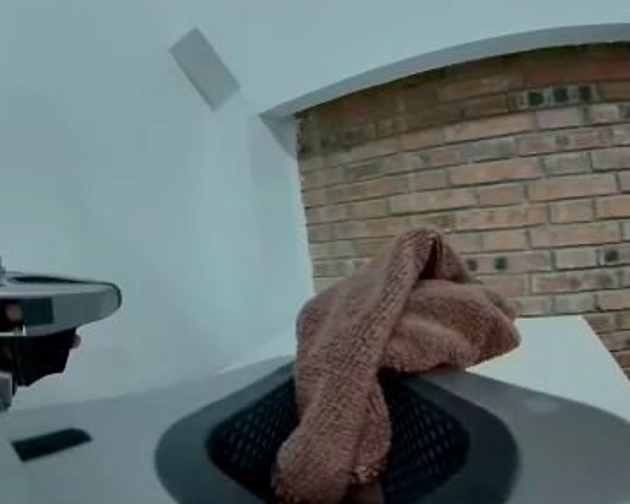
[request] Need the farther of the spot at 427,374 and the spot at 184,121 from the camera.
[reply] spot at 184,121
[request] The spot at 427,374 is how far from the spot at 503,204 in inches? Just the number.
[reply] 28.0
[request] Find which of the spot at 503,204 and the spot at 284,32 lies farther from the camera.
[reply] spot at 284,32
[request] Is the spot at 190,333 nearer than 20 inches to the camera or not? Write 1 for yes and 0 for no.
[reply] 0
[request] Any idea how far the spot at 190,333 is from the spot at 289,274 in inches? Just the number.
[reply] 14.0
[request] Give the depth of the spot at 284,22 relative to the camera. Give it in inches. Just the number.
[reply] 27.4
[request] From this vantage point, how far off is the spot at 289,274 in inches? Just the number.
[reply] 35.2
